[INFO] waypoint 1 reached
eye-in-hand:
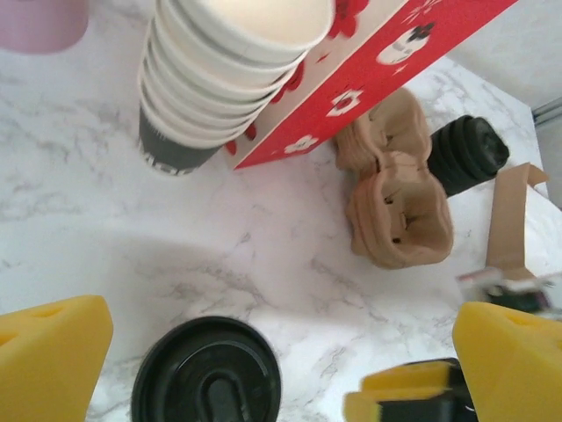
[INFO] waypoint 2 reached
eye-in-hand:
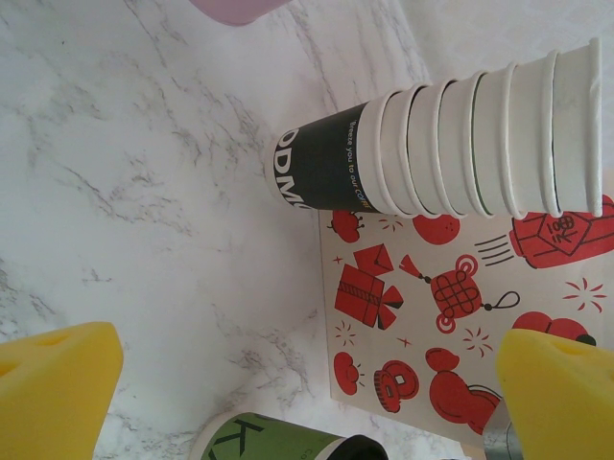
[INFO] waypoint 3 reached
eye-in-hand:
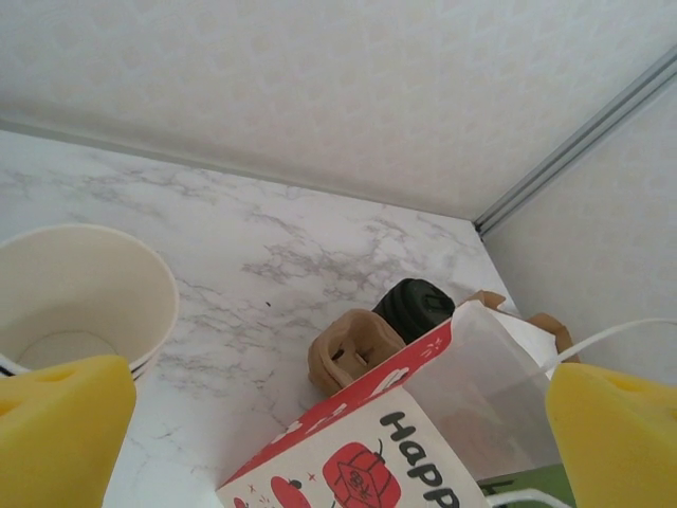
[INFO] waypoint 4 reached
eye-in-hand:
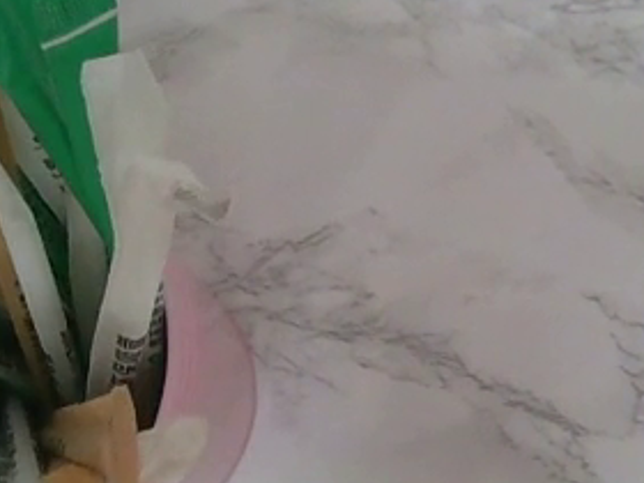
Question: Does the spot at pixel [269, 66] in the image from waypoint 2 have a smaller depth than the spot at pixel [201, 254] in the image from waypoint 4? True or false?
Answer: true

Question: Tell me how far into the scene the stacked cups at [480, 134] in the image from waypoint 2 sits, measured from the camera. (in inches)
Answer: 7 in

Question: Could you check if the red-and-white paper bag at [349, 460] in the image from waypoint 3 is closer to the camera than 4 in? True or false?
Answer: false

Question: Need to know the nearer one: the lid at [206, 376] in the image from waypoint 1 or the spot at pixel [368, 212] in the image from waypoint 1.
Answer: the lid at [206, 376] in the image from waypoint 1

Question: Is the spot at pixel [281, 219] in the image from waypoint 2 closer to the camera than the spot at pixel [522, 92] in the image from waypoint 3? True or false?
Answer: true

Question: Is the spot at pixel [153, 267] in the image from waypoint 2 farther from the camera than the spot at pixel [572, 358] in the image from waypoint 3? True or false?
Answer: false

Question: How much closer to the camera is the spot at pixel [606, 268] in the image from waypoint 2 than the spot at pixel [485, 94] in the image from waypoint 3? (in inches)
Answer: 16 in

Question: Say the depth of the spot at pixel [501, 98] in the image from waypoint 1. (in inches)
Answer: 28 in

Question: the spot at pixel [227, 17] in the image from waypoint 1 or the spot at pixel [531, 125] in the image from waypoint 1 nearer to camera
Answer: the spot at pixel [227, 17] in the image from waypoint 1

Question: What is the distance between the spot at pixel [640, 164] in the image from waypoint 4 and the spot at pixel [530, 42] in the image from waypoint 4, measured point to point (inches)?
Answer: 3 in

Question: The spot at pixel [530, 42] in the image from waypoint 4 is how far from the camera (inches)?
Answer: 15 in

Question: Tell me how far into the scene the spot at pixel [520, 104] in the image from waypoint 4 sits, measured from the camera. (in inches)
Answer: 15 in

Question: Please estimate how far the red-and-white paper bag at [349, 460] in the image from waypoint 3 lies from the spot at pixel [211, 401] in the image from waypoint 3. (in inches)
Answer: 9 in

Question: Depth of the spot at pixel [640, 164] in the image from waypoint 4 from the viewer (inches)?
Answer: 14 in

